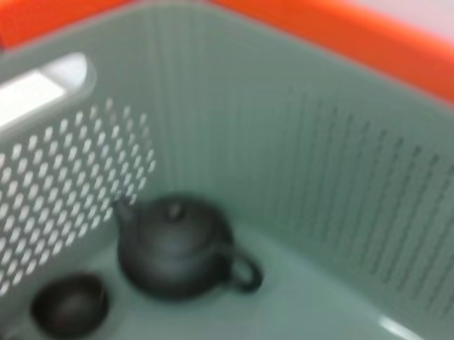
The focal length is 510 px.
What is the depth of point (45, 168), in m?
0.315
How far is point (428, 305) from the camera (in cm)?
33.0
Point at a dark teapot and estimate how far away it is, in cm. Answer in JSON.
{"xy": [177, 246], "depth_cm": 33.8}
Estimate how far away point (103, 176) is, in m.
0.353
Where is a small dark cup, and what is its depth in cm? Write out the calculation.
Pixel: (69, 305)
Opposite edges: (57, 279), (85, 335)
Apparent size = √((85 − 57)² + (335 − 279)²) = 63 px
Physical size ≈ 4.2 cm
Depth = focal length × physical size ÷ apparent size = 510 × 4.2 ÷ 63 = 34.0 cm
